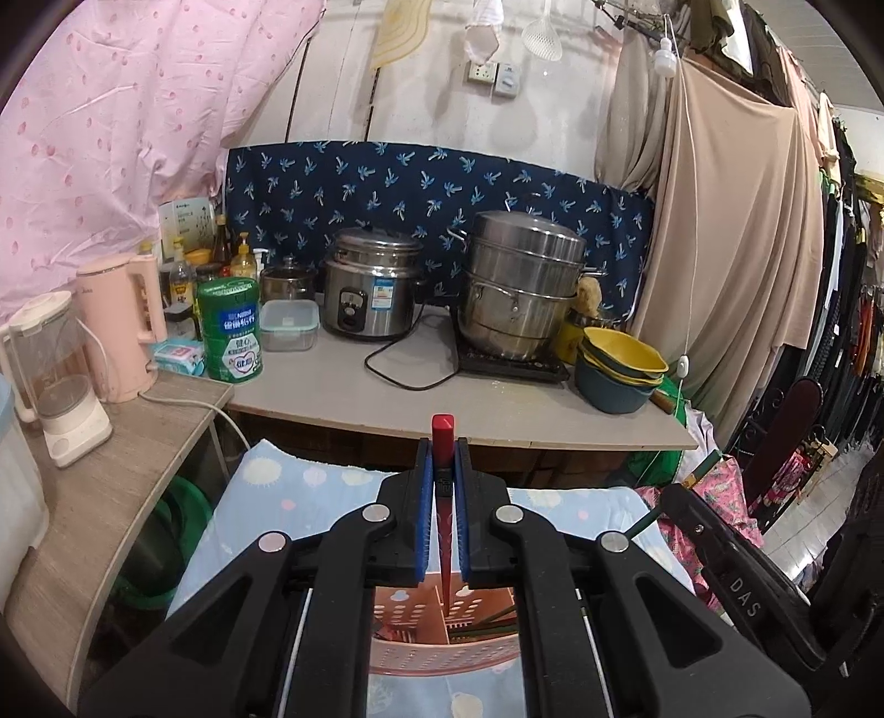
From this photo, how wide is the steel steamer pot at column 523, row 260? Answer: ~25.1 centimeters
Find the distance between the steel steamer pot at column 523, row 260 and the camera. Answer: ~67.2 centimeters
